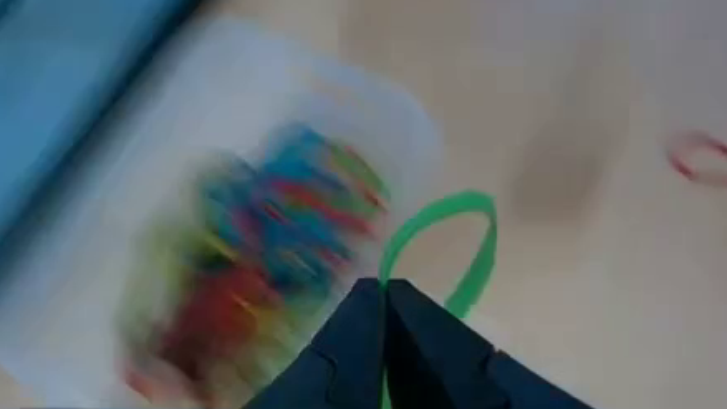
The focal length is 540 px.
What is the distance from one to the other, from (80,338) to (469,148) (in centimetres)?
25.2

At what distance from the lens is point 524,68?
1.143 ft

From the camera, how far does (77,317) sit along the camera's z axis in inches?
11.60

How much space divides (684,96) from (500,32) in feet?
0.38

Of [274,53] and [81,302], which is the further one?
[274,53]

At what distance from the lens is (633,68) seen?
1.132 feet

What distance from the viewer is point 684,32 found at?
35.4 centimetres

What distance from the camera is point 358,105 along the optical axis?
0.34 metres

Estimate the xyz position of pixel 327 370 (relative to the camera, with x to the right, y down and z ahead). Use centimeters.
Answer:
(-0.5, 2.1, 6.7)

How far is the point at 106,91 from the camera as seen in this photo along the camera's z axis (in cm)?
35.3

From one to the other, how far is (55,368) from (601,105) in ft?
1.16

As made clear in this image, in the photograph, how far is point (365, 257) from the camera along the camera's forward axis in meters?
0.30

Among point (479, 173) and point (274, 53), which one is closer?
point (479, 173)

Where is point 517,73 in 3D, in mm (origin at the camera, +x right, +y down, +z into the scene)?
(96, -82, 347)

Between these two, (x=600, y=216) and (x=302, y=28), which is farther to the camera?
(x=302, y=28)

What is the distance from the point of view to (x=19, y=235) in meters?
0.31

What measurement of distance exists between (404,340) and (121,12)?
0.38 m

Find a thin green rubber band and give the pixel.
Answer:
[446, 245]
